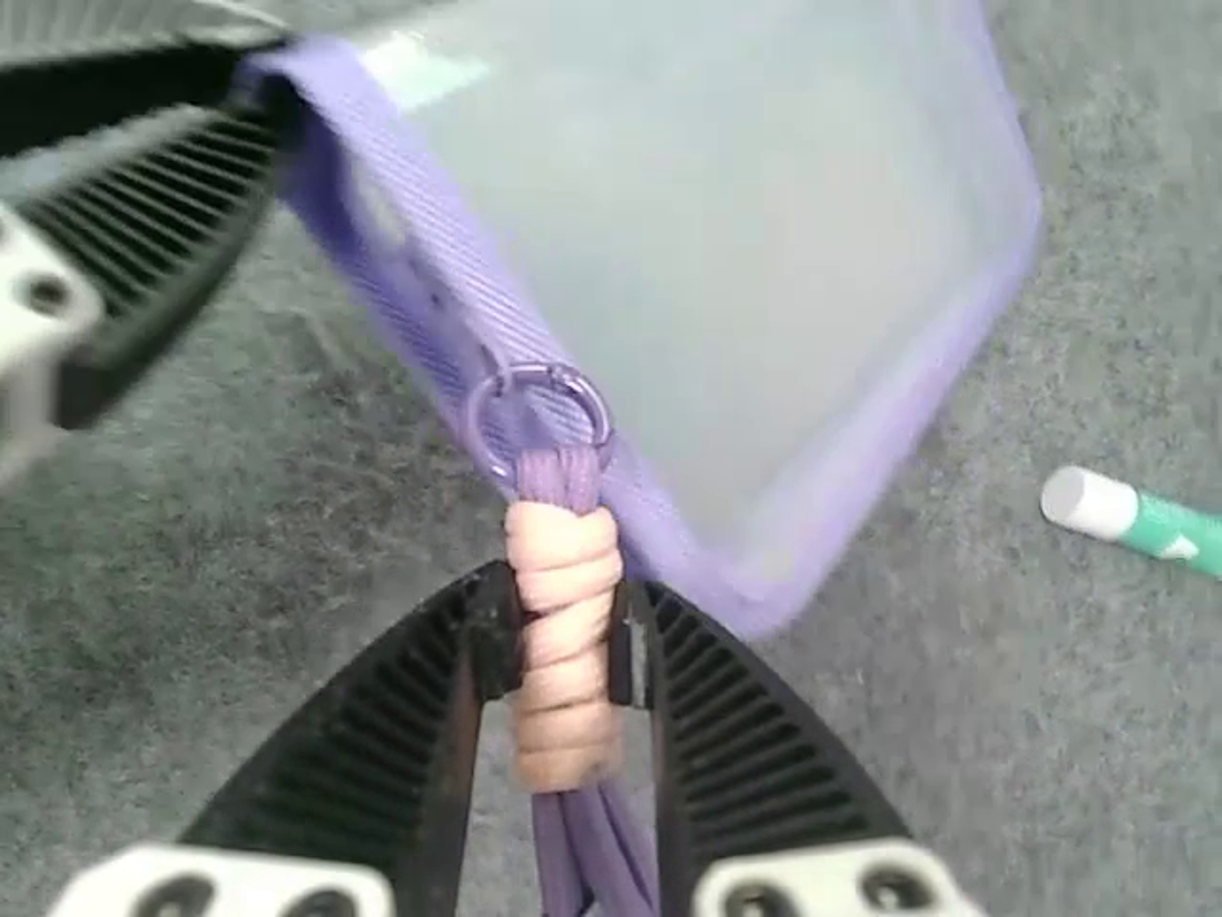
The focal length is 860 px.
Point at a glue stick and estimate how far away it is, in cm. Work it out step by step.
Pixel: (1137, 518)
Endpoints: (1127, 547), (1145, 494)
Span in the image = √((1145 − 1127)² + (547 − 494)²) = 56 px
Real span ≈ 1.8 cm
Distance from the camera = focal length × real span ÷ span in the image = 860 × 1.8 ÷ 56 = 27.6 cm
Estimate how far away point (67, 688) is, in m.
0.24
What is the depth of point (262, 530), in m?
0.24
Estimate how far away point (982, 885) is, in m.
0.29
